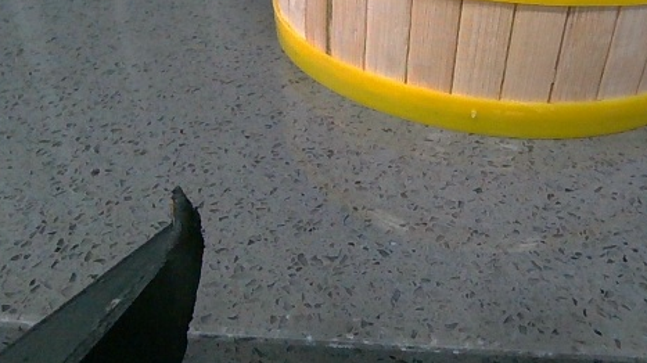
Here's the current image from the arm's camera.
### Is the yellow-rimmed wooden steamer basket at pixel (456,38) left or right of the gripper, and by how much (mm)? Return JSON. Count left as positive.
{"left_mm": -19}

### How far is the yellow-rimmed wooden steamer basket at pixel (456,38) from me, looking through this camera (mm)? Return JSON.
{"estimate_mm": 196}

